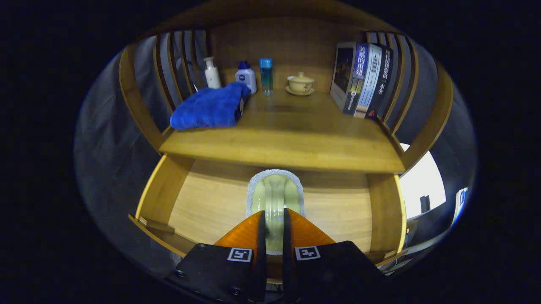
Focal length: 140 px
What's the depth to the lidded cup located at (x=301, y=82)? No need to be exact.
35cm
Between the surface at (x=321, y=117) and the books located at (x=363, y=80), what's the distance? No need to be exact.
16cm
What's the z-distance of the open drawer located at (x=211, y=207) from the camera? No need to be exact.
27cm
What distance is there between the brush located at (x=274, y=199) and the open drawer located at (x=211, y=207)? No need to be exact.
20cm
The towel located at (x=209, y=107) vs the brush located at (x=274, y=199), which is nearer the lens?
the brush
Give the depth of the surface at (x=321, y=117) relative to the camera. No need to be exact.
31cm
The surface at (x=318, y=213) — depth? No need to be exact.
25cm
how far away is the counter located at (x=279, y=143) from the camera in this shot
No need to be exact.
25cm
